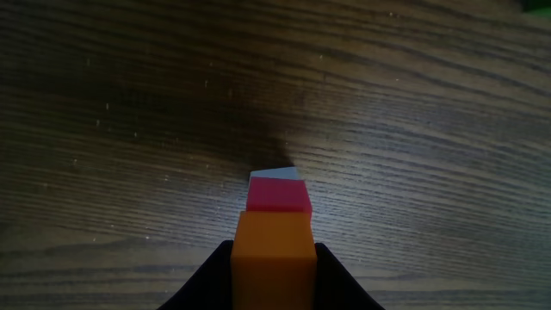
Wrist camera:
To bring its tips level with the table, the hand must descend 6.7 cm.
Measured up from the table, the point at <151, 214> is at 0.0 cm.
